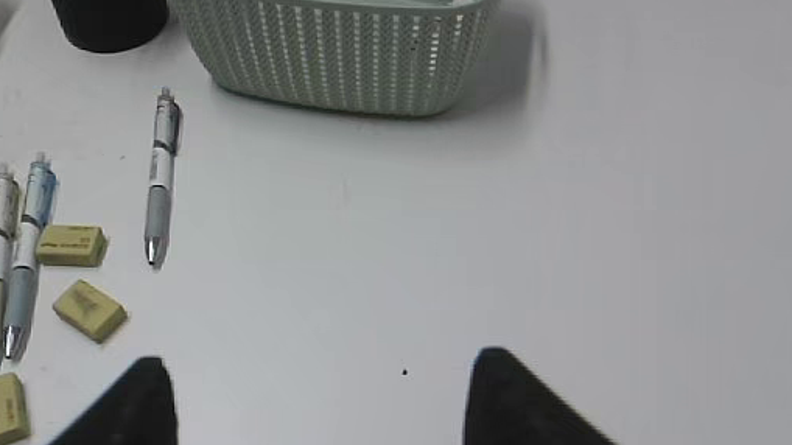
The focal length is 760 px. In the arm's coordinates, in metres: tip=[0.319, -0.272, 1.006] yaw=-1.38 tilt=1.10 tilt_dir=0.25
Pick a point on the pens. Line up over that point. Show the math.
Pens: pixel (22, 283)
Going straight down, the gripper lands: below the image
Gap right in the image ≈ -0.176 m
Gap up in the image ≈ 0.189 m
Image right, in the arm's axes = (cos(yaw), sin(yaw)) = (cos(-1.38), sin(-1.38)) = (0.190, -0.982)
Image up, in the arm's axes = (-sin(yaw), cos(yaw)) = (0.982, 0.190)
Move = gap right × image right + gap up × image up = -0.176 × (0.190, -0.982) + 0.189 × (0.982, 0.190) = (0.152, 0.209) m
New position = tip + move = (0.319, -0.272) + (0.152, 0.209) = (0.471, -0.063) m
Length of the move = √(0.152² + 0.209²) = 0.258 m
Lined up before moving (within 0.02 m)? 0.258 ≥ 0.02, so no
